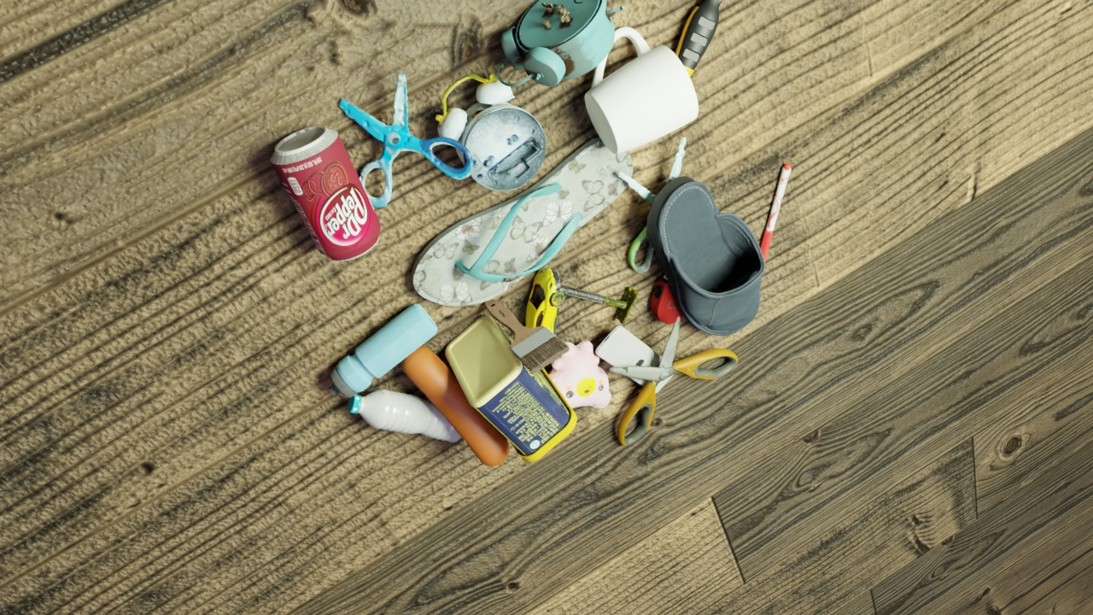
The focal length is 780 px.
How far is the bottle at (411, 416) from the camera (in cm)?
87.6
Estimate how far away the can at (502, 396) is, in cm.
85.3
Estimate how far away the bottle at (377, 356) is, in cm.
82.8
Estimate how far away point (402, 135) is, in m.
0.721
